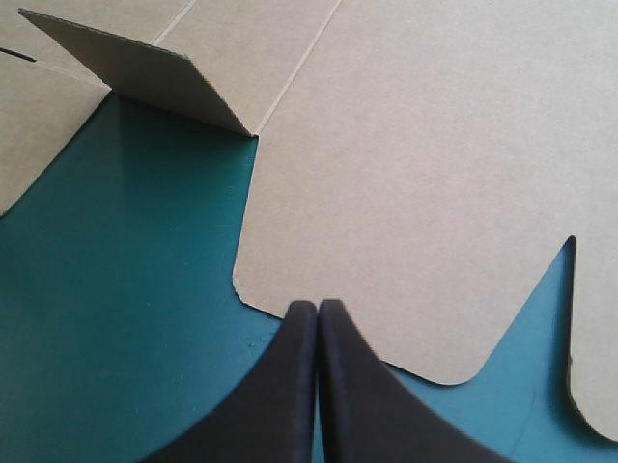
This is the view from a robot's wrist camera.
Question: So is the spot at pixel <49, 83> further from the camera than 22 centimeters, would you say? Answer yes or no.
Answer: Yes.

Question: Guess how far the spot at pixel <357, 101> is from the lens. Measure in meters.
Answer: 0.303 meters.

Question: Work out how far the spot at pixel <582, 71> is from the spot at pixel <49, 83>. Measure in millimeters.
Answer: 348 millimeters.

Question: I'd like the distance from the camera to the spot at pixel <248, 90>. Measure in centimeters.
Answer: 30.4 centimeters.

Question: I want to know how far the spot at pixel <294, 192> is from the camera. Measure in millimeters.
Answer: 267 millimeters.

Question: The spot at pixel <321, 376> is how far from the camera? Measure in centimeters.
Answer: 10.1 centimeters.

